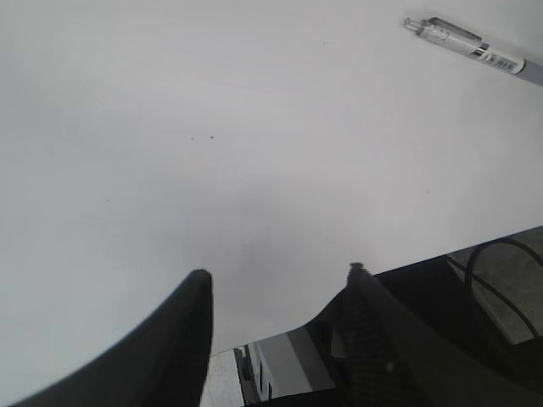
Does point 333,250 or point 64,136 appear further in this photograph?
point 333,250

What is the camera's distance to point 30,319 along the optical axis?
0.931ft

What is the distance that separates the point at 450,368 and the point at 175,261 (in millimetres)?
245

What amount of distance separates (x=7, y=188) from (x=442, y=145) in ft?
0.993

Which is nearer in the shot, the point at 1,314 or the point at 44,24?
the point at 44,24

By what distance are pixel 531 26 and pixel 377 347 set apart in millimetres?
321

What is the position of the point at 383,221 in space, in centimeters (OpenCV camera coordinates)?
(8.5, 2.5, 31.9)

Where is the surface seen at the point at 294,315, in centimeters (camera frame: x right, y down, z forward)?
(1.7, 9.6, 31.8)

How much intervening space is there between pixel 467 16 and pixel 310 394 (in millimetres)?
500

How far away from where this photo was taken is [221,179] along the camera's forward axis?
0.291 meters

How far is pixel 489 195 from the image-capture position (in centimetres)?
33.1

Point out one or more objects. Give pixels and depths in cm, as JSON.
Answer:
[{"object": "grey-white pen", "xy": [471, 47], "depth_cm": 29.8}]

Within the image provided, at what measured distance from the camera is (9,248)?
0.274 m

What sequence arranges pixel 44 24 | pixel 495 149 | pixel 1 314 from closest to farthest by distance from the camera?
pixel 44 24 → pixel 1 314 → pixel 495 149

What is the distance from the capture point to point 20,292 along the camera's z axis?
11.01 inches

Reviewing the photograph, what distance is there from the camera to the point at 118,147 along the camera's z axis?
0.275 meters

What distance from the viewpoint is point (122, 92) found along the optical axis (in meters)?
0.270

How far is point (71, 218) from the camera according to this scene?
0.278 meters
